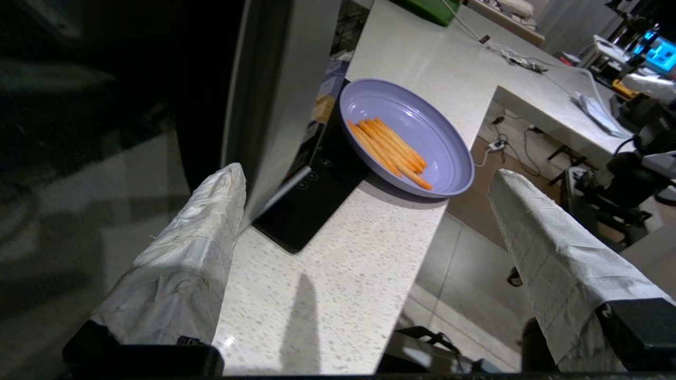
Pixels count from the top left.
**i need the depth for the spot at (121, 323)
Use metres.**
0.071 metres

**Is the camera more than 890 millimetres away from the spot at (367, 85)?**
No

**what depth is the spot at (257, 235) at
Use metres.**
0.286 metres

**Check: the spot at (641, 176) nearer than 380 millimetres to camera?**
No

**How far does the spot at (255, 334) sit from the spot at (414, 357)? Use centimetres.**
73.9 centimetres

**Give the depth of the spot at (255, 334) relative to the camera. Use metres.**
0.235 metres

